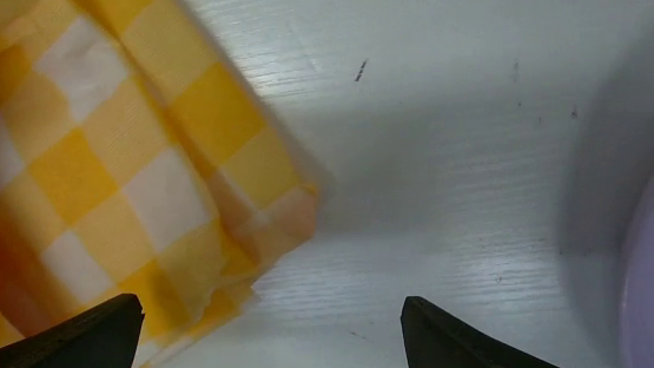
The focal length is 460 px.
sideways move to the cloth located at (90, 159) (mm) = left by 62
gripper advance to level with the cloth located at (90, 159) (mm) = 42
